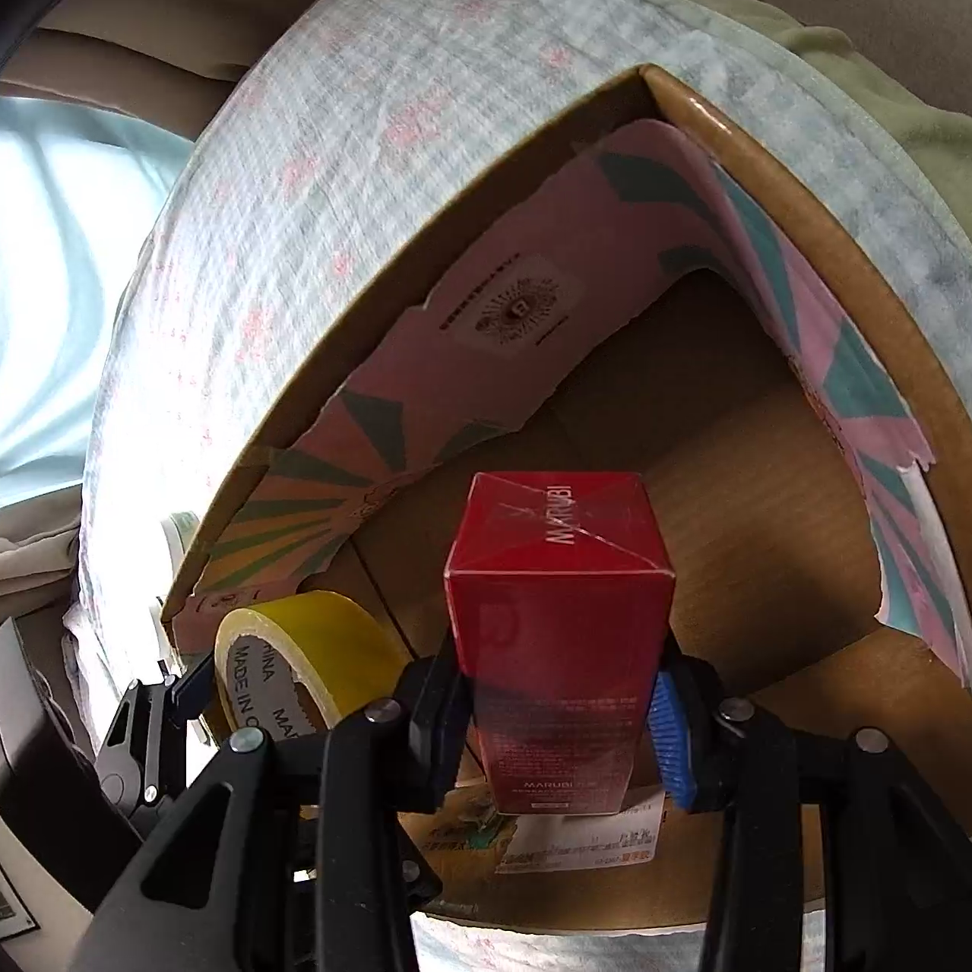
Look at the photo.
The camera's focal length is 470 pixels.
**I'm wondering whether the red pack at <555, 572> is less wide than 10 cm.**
Yep.

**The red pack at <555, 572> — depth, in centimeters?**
The camera sees the red pack at <555, 572> at a depth of 8.3 cm.

